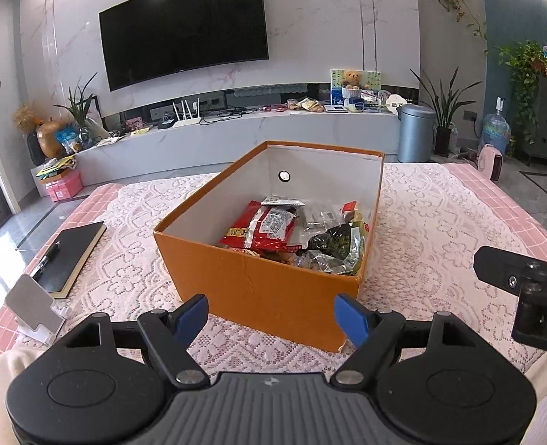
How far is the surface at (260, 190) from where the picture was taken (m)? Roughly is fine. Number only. 0.5
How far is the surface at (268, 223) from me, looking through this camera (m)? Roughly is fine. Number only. 0.4
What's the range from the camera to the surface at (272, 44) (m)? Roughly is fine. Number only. 1.6
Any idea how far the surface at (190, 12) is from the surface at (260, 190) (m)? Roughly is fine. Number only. 1.7
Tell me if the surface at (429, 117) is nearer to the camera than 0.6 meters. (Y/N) N.
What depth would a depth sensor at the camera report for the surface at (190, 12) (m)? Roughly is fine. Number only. 1.3
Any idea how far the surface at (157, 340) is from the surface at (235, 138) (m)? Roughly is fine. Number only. 1.8
